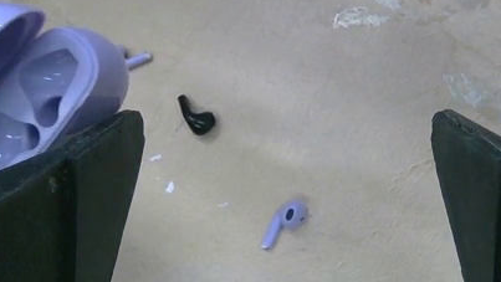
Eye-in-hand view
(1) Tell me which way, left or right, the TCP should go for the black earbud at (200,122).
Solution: The black earbud at (200,122)? left.
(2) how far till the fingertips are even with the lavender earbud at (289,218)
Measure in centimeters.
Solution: About 2.1 centimeters along the axis.
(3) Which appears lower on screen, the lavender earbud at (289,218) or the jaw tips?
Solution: The lavender earbud at (289,218) is lower in the photo.
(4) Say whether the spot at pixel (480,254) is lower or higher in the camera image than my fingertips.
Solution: The spot at pixel (480,254) is lower in the camera image.
